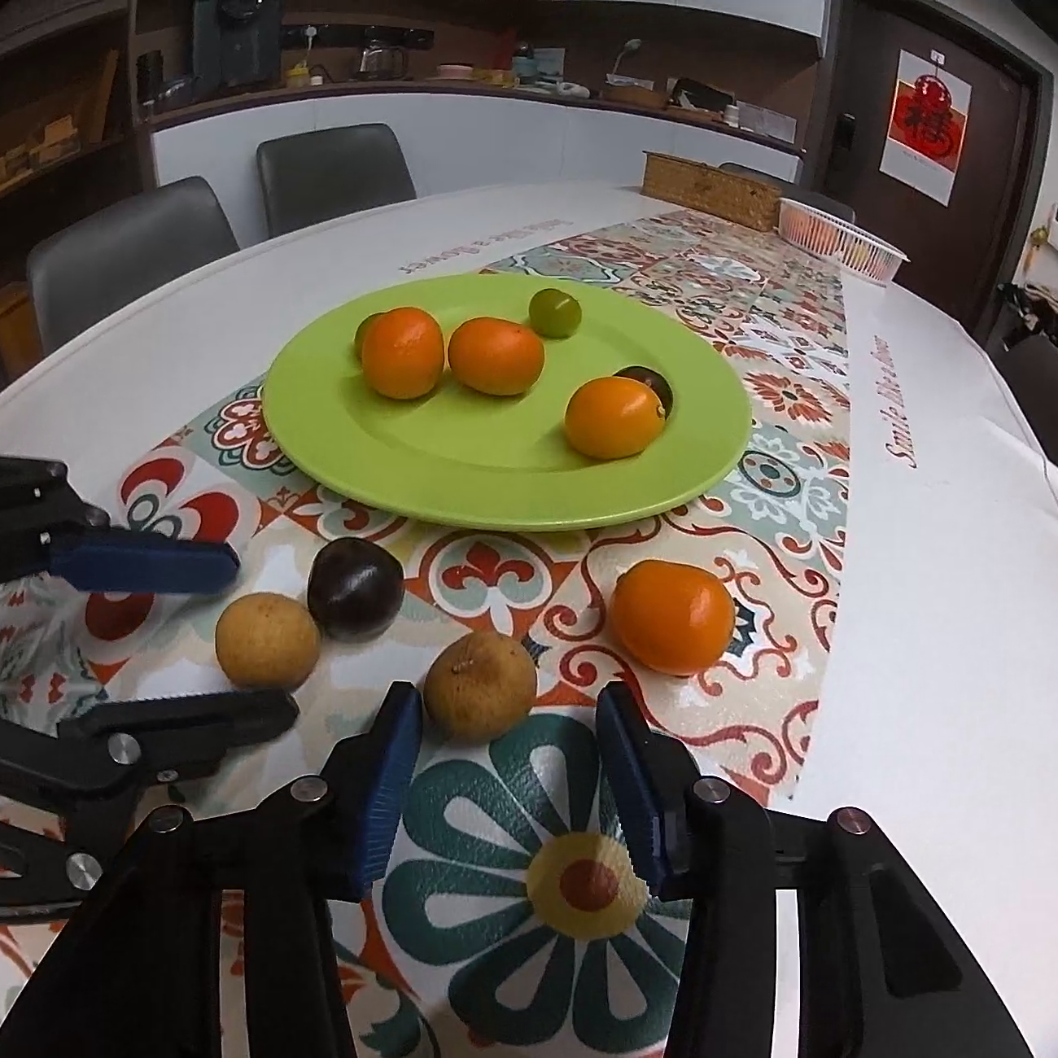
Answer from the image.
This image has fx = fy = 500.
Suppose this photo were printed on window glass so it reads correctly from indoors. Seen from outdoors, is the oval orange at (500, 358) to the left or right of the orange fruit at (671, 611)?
right

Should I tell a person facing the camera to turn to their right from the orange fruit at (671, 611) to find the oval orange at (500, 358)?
yes

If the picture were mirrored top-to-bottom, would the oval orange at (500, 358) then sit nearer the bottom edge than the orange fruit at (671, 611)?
yes

